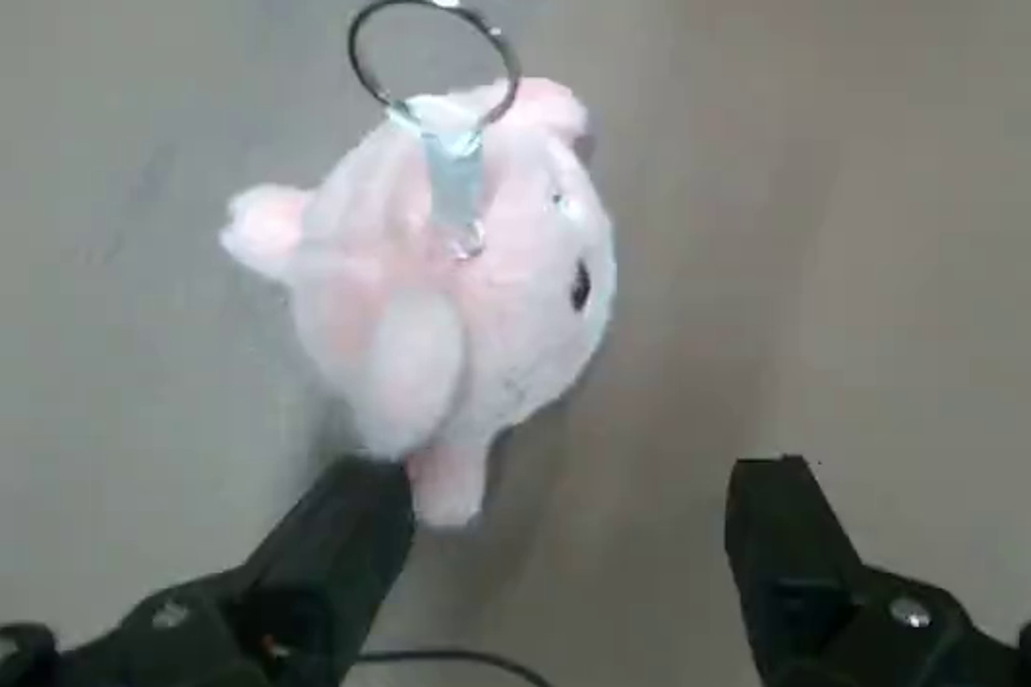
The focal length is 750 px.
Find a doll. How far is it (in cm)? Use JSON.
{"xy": [453, 279], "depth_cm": 14.2}
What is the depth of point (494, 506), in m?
0.210
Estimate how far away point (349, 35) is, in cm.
21.4
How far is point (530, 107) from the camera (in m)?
0.176
